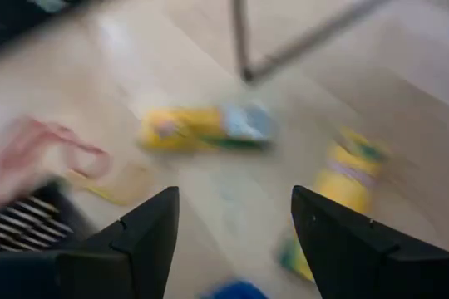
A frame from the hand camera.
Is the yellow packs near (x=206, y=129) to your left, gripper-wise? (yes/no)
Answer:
yes
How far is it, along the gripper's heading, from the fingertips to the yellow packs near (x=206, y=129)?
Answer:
8.9 cm
